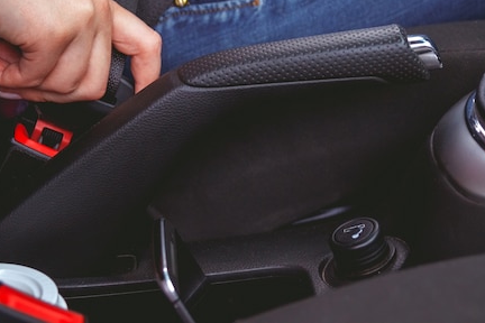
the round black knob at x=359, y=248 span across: 2.9 centimeters
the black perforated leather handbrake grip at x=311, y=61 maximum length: 12.0 centimeters
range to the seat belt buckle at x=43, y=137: 69.7 centimeters
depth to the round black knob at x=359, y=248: 63.3 centimeters
